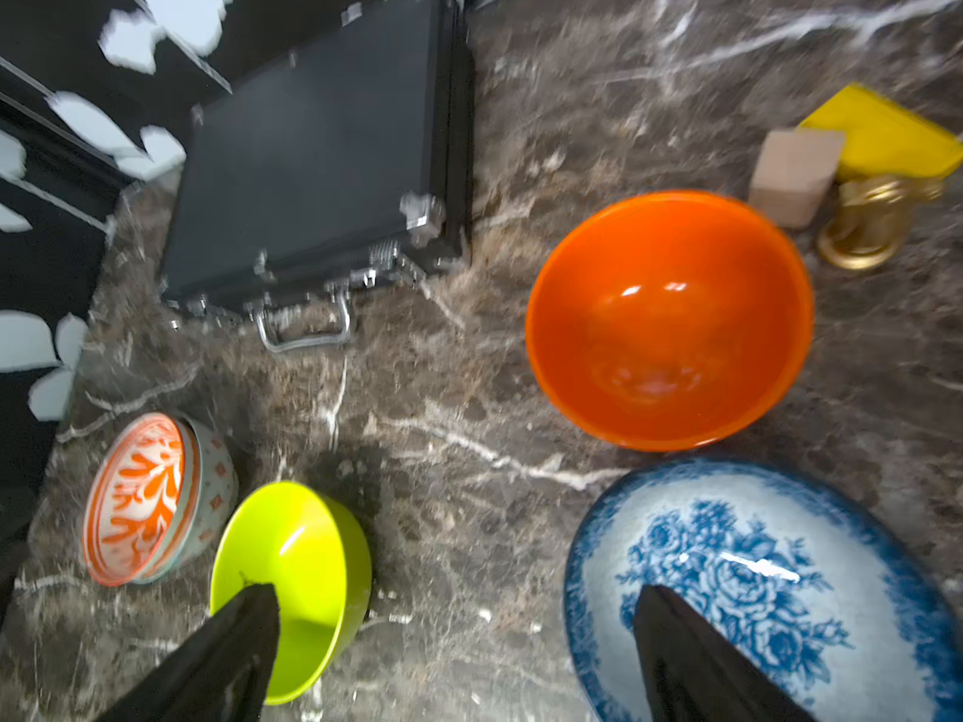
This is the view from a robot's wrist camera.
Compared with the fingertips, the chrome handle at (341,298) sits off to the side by 88 mm to the left.
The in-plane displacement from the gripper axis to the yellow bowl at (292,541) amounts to 115 mm to the left and 146 mm down.
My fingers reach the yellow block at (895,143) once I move 205 mm to the right, 90 mm up and 152 mm forward.
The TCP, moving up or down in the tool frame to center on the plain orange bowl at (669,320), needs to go 14 mm up.
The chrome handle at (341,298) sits 319 mm from the camera.
